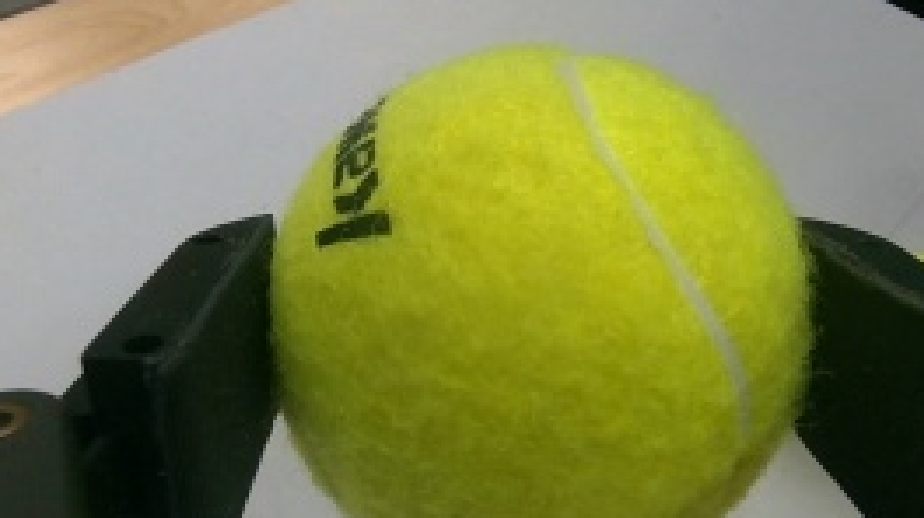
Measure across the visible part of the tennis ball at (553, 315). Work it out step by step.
True size: about 6.4 cm
Edges: (276, 331), (807, 301)
Size in the image = sqrt((807 - 276)^2 + (331 - 301)^2) = 532 px
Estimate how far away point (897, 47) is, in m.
0.45
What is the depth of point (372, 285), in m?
0.08
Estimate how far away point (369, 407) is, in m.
0.09
